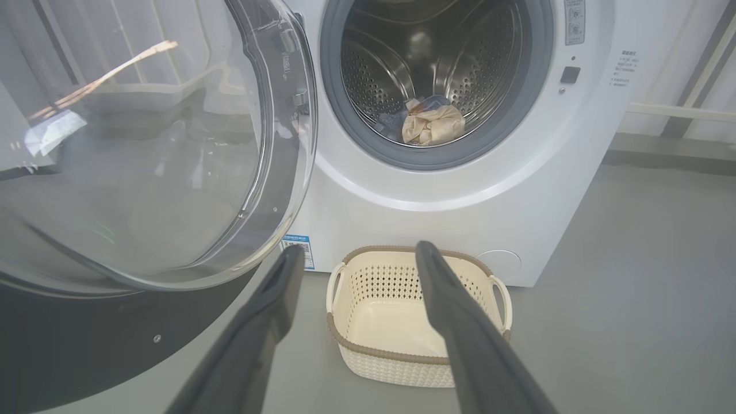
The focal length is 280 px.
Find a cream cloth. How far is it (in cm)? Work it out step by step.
Position in the image: (433, 127)
Edge pixels: (404, 120), (463, 129)
Apparent size = √((463 - 404)² + (129 - 120)²) = 60 px
Real size ≈ 11.3 cm
Depth = focal length × real size / apparent size = 280 × 11.3 / 60 = 52.7 cm
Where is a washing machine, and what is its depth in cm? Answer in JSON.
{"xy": [532, 62], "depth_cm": 37.4}
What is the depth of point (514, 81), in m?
0.413
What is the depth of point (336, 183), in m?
0.500
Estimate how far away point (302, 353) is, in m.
0.522
